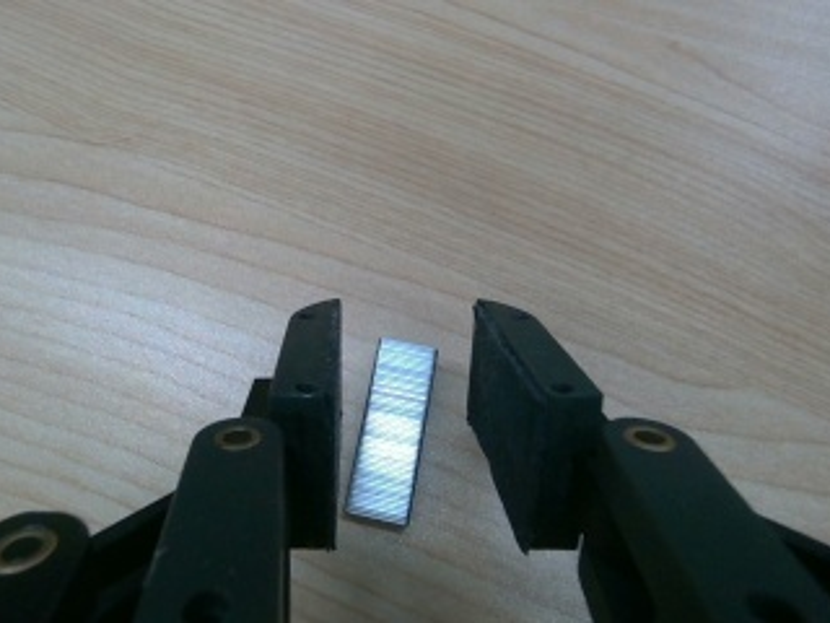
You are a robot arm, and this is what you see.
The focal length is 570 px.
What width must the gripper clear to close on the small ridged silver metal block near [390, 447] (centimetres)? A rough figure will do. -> 1
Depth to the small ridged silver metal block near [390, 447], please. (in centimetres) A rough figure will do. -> 11
